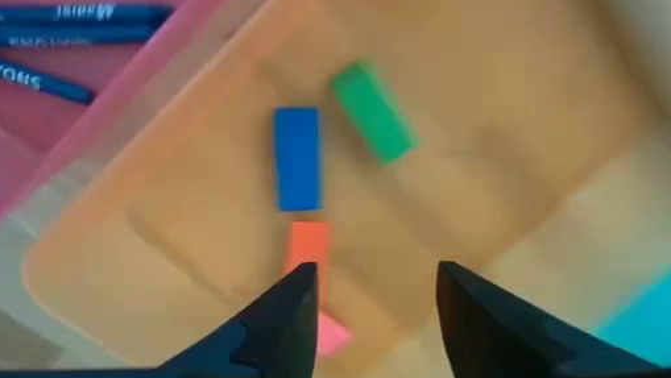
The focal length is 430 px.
point (29, 190) distance to camera (m) = 0.200
point (20, 50) range from camera (m) = 0.183
measured depth of point (469, 121) (m) = 0.211
estimated 3D distance, point (446, 324) to point (29, 190) (m) = 0.200
point (446, 324)/point (647, 257) closer to camera = point (446, 324)
